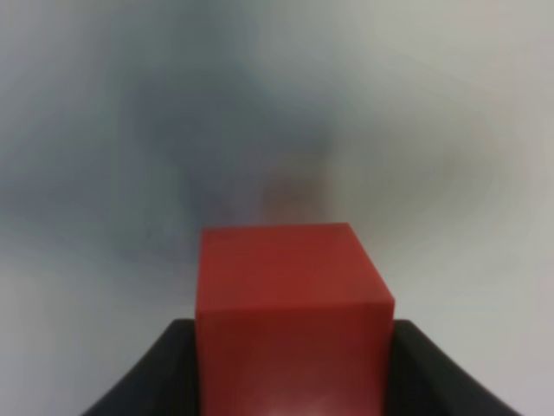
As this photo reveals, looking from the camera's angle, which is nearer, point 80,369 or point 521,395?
point 80,369

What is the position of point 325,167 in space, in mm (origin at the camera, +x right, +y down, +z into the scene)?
(16, -12, 165)

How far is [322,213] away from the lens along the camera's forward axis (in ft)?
0.563

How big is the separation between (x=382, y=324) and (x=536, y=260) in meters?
0.099

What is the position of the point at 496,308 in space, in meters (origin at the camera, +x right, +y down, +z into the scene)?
(0.080, 0.038, 0.193)

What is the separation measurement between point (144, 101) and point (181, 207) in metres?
0.034

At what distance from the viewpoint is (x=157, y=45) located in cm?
14.7

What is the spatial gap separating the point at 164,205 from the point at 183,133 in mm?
24

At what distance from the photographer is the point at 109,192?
16.2cm

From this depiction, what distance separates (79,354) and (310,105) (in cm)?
11.6

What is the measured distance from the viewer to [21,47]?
144 mm

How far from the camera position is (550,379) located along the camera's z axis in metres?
0.208

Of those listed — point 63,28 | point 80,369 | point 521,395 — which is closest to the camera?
point 63,28

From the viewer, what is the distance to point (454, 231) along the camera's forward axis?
0.179m

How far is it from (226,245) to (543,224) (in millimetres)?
112

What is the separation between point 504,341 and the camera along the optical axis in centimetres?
19.9

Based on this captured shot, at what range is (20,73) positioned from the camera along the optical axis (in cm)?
14.6

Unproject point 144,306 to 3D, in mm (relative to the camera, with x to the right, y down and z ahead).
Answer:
(-44, 34, 179)

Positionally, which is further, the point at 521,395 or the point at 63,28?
the point at 521,395

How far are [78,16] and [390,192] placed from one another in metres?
0.105

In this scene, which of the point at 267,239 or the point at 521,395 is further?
the point at 521,395

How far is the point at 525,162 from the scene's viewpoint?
17.1cm

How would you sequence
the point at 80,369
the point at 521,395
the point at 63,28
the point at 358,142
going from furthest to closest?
the point at 521,395 → the point at 80,369 → the point at 358,142 → the point at 63,28
